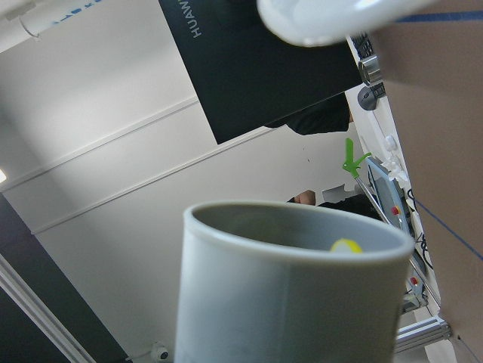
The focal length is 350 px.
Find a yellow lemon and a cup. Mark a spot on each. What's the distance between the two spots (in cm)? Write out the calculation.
Yellow lemon: pixel (346, 246), depth ≈ 13.6 cm
Cup: pixel (287, 302), depth ≈ 10.2 cm
Offset in the image plane ≈ 2.9 cm
Depth offset = 13.6 - 10.2 = 3.4 cm
Distance = √(offset in the image plane² + depth offset²) = √(2.9² + 3.4²) = 4.5 cm
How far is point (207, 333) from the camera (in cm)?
11.0
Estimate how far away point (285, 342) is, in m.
0.10
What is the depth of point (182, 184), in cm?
282.0
